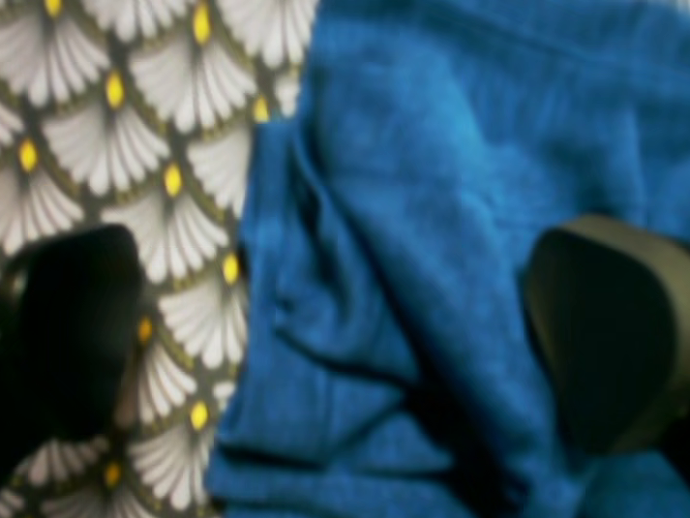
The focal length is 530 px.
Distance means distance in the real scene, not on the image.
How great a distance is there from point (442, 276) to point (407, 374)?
25 millimetres

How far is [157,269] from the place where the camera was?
0.454 ft

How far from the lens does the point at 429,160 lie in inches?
4.68

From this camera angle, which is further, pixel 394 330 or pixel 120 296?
pixel 394 330

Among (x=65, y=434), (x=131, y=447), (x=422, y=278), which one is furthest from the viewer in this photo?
(x=131, y=447)

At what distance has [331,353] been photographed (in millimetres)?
121

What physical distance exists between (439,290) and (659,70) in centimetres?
8.0

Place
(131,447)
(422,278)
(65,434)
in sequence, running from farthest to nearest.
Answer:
(131,447), (422,278), (65,434)

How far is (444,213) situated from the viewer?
0.117m

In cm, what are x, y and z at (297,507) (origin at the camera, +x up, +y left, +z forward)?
(-6.2, 1.2, 12.6)

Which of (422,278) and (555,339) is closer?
(555,339)

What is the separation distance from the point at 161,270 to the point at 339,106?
0.062 meters

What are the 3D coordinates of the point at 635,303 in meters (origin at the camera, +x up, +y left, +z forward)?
(-0.006, -0.039, 0.071)

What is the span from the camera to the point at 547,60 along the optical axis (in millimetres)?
131

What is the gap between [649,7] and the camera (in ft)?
0.431

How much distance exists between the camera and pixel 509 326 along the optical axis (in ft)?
0.374

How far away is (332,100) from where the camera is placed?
12.4 centimetres

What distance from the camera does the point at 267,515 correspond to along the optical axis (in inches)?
5.03

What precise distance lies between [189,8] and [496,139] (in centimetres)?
8.5

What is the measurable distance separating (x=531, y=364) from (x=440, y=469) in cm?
3.5

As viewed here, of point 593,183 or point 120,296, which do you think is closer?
point 120,296

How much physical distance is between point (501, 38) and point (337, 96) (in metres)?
0.043

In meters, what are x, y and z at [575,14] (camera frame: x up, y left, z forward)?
(0.060, -0.057, 0.132)
